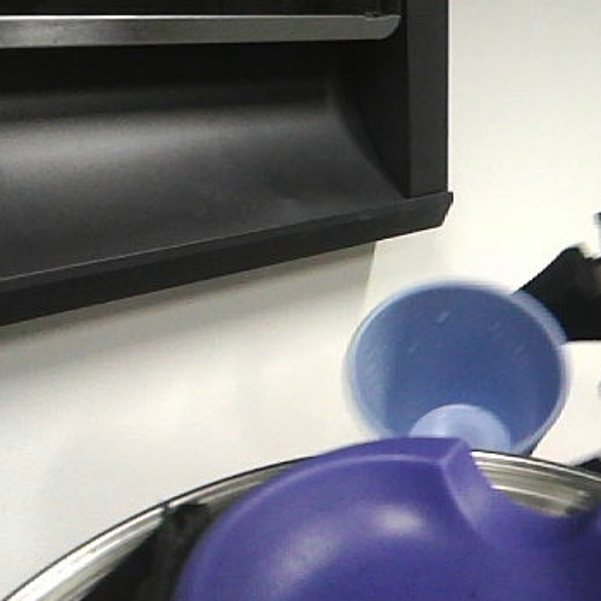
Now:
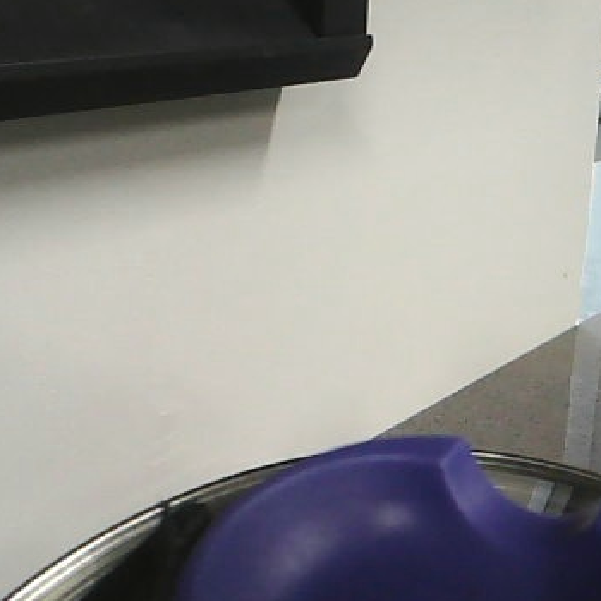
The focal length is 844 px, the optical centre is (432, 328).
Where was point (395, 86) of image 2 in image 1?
[478, 226]
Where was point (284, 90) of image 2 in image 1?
[378, 243]
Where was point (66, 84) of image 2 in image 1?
[204, 261]
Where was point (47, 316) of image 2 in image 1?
[184, 447]
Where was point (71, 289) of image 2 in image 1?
[204, 422]
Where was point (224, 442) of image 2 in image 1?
hidden
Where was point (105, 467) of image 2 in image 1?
hidden
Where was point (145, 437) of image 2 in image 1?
hidden
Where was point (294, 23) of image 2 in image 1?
[386, 189]
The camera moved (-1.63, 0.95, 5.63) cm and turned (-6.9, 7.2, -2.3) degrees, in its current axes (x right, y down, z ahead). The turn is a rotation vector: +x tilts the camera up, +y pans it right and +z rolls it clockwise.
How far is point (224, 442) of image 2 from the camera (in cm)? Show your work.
Match in image 1: hidden, so can't triangulate
Depth ~ 56.6 cm
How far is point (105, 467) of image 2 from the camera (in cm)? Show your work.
Match in image 1: hidden, so can't triangulate
Depth ~ 50.3 cm
